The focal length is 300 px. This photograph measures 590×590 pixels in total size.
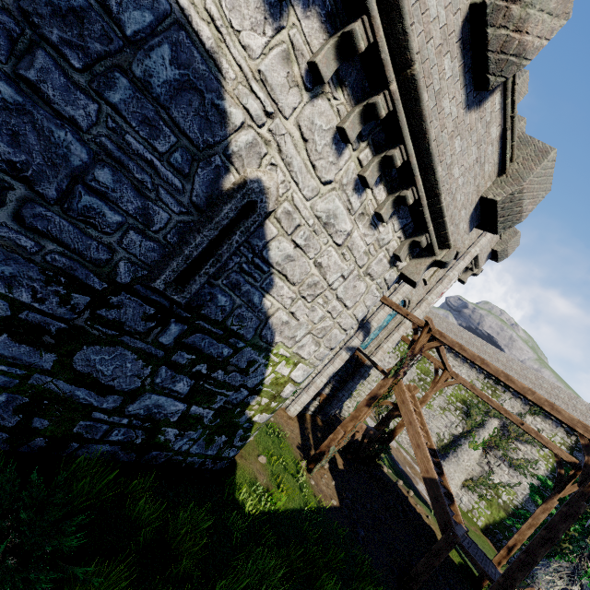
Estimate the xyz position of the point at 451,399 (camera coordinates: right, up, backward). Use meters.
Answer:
(18.65, -12.49, -35.22)

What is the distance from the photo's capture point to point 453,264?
18.0m

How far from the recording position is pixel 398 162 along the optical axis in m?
5.46

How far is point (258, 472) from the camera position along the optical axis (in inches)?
360

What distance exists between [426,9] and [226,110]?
10.5 ft

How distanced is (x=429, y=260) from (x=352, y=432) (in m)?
9.18

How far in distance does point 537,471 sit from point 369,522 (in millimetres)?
27752

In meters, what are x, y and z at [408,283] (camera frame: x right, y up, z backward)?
(3.12, 0.32, -8.09)

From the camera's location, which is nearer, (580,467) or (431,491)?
(431,491)

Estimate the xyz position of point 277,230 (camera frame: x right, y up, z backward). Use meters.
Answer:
(-0.30, 1.13, -5.20)

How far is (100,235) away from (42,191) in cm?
70

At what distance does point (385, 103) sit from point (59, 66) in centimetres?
427

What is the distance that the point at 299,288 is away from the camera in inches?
243

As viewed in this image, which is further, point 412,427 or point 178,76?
point 412,427

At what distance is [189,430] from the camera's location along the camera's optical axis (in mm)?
6461

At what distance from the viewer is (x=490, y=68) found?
4992mm

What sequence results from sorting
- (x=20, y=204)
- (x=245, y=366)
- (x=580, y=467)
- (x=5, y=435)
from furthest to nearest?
(x=580, y=467), (x=245, y=366), (x=5, y=435), (x=20, y=204)

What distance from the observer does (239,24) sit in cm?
350

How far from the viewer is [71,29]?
2826 mm

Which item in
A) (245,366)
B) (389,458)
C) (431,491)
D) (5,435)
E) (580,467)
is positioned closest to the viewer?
(5,435)

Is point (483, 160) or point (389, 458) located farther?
point (389, 458)

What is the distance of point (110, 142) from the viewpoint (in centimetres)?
339

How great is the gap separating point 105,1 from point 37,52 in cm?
82
